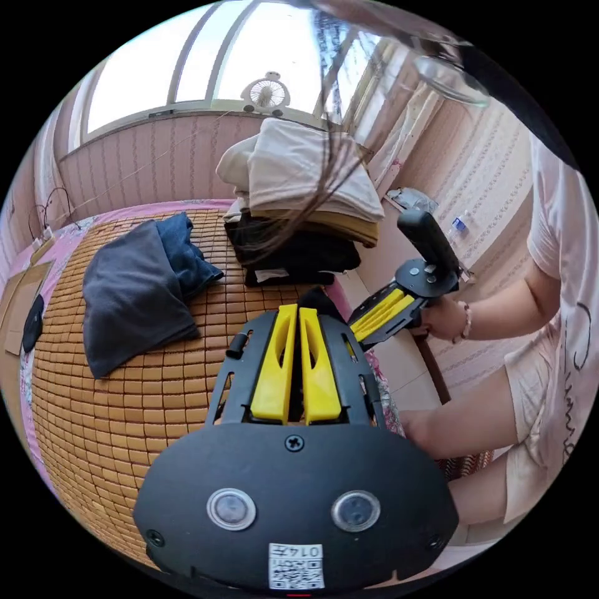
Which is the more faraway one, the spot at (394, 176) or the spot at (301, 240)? spot at (394, 176)
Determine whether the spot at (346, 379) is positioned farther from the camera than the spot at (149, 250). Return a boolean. false
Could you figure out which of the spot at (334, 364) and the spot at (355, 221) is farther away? spot at (355, 221)
